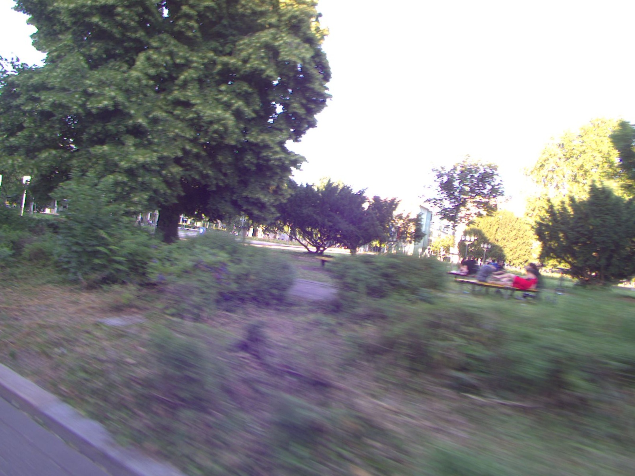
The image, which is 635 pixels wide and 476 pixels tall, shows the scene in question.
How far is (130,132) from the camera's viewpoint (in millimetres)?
10724

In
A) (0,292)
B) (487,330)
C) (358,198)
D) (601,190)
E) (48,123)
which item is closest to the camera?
(487,330)

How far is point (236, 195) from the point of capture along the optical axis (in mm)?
13579

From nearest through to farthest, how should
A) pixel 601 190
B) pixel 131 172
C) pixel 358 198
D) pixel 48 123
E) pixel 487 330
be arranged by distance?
pixel 487 330 < pixel 131 172 < pixel 48 123 < pixel 601 190 < pixel 358 198

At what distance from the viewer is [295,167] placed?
1300 cm

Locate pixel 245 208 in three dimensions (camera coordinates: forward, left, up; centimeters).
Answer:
(1346, 248, 97)

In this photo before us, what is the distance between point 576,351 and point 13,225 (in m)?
12.1

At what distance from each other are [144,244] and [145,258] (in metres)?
0.58

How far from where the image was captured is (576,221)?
2071 centimetres

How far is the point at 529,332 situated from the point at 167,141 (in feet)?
32.3

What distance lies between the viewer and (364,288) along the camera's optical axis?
5945 mm

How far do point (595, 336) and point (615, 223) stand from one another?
20073 mm

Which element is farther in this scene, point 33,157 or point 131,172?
point 33,157

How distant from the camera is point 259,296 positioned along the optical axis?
652 centimetres

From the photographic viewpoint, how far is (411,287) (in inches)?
245

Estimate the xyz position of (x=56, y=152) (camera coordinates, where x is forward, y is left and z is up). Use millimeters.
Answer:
(10413, 6918, 2181)

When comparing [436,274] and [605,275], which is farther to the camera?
[605,275]

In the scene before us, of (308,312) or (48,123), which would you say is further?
(48,123)

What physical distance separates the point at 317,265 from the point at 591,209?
48.0 feet

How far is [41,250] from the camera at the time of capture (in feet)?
26.2

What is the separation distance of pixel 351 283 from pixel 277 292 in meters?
1.38

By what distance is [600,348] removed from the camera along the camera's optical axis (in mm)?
3295

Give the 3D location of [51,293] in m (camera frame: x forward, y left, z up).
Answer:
(6.16, 4.20, -0.85)
